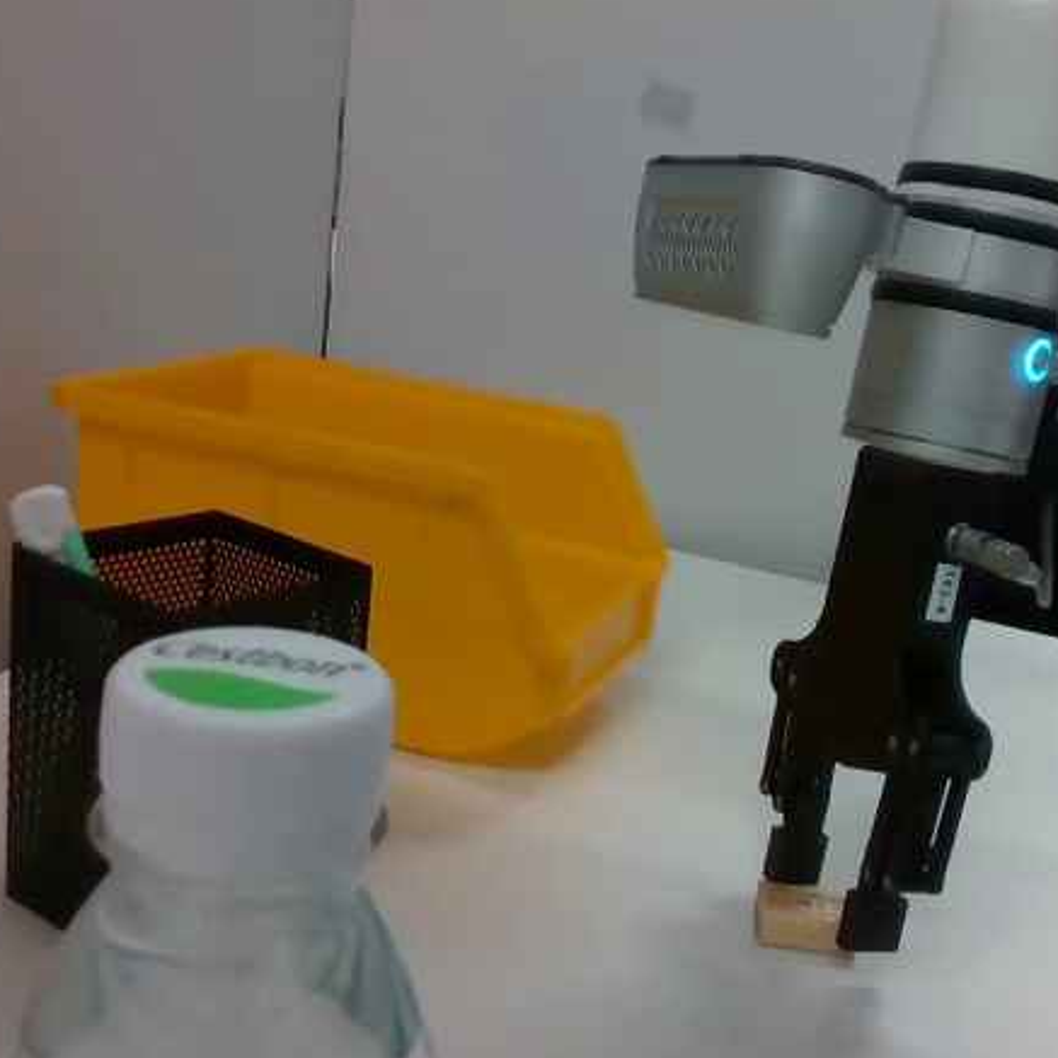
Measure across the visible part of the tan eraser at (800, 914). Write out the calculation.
Physical span ≈ 2.0 cm
Edge pixels: (796, 951), (804, 886)
Span in pixels = √((804 - 796)² + (951 - 886)²) = 65 px
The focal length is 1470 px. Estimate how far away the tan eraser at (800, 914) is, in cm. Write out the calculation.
Depth = focal length · physical span / span in pixels = 1470 · 2.0 / 65 = 45.2 cm
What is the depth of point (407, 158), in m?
0.888
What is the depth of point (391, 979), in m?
0.177
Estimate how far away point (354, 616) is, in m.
0.425
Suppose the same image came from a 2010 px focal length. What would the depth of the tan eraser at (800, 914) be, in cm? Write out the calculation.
Depth = focal length · physical span / span in pixels = 2010 · 2.0 / 65 = 61.8 cm
